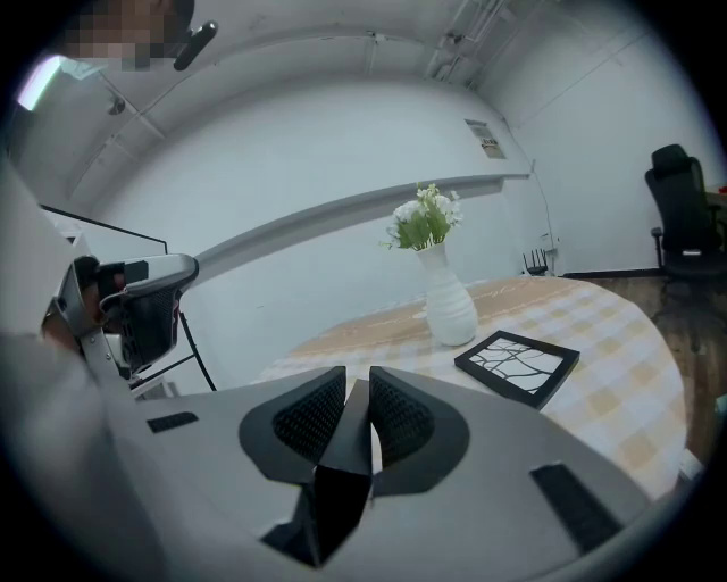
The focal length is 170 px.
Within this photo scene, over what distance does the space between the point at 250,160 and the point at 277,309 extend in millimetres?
1141

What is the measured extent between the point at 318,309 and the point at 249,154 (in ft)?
4.312

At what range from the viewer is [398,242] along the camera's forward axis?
0.342 m

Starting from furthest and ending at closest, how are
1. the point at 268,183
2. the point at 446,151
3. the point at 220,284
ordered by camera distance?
the point at 446,151
the point at 220,284
the point at 268,183

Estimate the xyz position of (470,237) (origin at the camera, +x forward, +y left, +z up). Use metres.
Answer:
(1.383, -0.995, 0.457)

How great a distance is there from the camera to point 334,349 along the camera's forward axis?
0.536 metres

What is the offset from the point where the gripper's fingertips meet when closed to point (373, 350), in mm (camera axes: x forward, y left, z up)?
(326, -36, -114)

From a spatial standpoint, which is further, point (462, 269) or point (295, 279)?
point (462, 269)

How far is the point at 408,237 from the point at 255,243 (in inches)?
48.14

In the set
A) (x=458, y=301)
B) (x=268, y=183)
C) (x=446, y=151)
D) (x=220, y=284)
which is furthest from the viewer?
(x=446, y=151)

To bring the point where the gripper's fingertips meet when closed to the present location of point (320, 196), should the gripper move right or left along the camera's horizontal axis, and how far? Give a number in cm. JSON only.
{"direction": "left", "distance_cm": 26.9}

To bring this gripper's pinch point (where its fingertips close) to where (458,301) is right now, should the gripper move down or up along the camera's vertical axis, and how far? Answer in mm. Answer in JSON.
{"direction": "up", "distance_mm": 26}

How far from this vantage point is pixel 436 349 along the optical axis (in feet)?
1.051

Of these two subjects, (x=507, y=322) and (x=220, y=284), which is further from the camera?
(x=220, y=284)

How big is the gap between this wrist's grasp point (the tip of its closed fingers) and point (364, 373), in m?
0.263

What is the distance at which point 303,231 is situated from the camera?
3.884 ft

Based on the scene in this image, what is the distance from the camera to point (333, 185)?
3.487 ft

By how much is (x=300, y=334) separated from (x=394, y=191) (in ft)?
4.244

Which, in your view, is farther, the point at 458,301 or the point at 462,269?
the point at 462,269

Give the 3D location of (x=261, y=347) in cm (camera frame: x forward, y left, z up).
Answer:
(113.6, 75.0, -45.2)

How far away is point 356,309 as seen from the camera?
48.68 inches

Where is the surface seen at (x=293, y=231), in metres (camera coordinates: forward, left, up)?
(1.173, 0.502, 0.407)

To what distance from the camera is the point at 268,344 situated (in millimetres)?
1144

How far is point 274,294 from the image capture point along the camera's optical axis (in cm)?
115.3

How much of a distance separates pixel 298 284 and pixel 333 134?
46.90 inches

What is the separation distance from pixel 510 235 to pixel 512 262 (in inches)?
11.28

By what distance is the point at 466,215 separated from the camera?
54.30 inches
